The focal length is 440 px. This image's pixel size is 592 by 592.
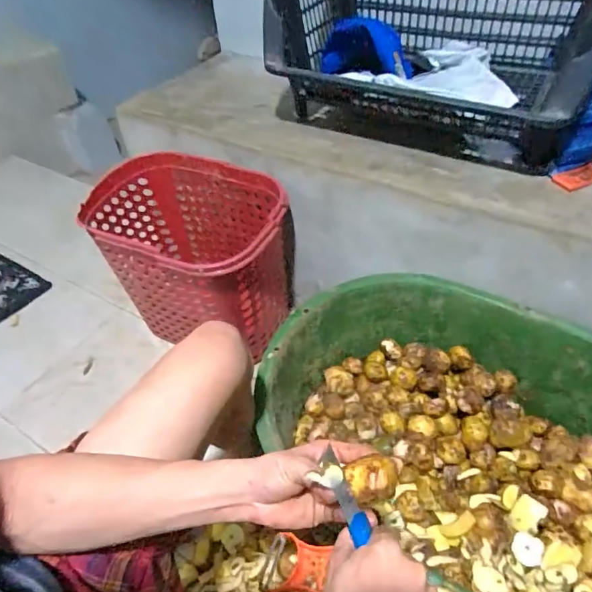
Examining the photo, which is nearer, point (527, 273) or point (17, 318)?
point (527, 273)

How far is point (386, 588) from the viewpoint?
11.98 inches

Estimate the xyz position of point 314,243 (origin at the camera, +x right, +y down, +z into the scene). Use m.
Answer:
(0.045, -0.124, 1.062)

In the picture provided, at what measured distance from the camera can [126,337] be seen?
122.2 cm

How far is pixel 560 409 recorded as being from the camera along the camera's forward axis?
34.16 inches

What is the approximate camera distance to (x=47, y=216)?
5.753 ft

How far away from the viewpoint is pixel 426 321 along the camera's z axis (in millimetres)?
934

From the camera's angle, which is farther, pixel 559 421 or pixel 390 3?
pixel 390 3

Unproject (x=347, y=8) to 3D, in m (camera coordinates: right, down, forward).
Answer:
(0.125, -0.685, 1.101)

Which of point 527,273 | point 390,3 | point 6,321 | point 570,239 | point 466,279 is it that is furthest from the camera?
point 6,321

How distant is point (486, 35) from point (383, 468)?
39.42 inches

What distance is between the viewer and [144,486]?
40.0 cm

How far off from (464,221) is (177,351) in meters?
0.585

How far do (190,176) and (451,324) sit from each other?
2.306 feet

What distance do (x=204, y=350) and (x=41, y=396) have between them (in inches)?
31.92

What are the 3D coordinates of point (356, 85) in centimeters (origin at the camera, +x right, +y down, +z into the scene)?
(11.4, -39.0, 84.7)

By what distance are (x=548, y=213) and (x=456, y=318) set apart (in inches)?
9.96

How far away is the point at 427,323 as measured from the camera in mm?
935

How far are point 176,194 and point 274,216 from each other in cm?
37.8

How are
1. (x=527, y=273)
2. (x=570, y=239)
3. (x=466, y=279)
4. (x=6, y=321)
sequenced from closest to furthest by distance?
(x=570, y=239) → (x=527, y=273) → (x=466, y=279) → (x=6, y=321)

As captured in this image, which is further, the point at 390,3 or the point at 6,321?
the point at 6,321

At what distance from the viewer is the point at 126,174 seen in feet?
3.701

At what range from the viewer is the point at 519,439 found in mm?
797
